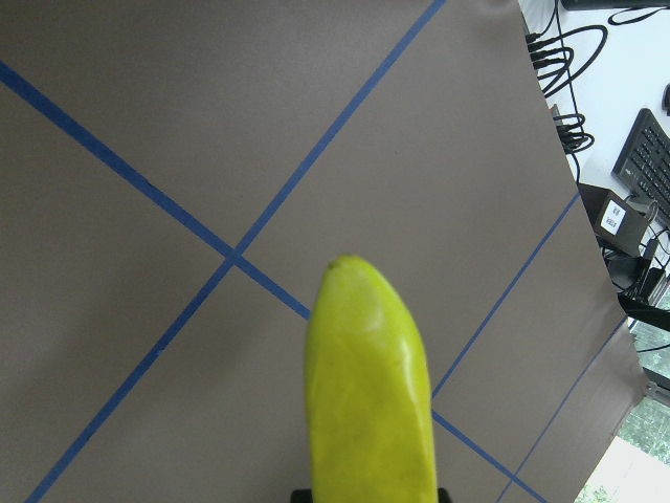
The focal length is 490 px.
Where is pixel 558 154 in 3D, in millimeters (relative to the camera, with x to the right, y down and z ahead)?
(308, -137, 670)

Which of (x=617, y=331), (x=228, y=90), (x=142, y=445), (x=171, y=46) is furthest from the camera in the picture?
(x=617, y=331)

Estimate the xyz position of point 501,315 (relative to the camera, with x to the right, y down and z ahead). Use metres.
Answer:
(0.247, 0.092, 0.719)

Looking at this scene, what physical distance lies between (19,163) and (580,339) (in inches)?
35.79

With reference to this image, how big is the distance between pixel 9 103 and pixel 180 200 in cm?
12.8

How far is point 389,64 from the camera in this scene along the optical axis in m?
0.462

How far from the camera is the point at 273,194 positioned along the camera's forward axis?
1.427 ft

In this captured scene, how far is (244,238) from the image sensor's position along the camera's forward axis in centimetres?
43.2

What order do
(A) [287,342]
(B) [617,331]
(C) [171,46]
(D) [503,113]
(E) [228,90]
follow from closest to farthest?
(C) [171,46] < (E) [228,90] < (A) [287,342] < (D) [503,113] < (B) [617,331]

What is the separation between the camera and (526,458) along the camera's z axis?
93.4 cm

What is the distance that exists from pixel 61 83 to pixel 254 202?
0.168m

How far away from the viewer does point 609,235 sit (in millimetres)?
932

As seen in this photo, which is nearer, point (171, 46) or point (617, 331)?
point (171, 46)

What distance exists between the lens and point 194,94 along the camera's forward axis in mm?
369

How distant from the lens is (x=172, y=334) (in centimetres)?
42.1

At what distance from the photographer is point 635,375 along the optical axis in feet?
3.756

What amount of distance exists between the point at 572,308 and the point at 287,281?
59.0 centimetres

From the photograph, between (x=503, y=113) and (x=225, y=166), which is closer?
(x=225, y=166)

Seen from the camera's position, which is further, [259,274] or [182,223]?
[259,274]

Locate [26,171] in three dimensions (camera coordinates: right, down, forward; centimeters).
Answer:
(-20.5, -5.5, 32.3)

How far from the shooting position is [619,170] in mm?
986

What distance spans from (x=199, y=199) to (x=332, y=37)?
180 mm

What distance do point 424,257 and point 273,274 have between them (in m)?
0.202
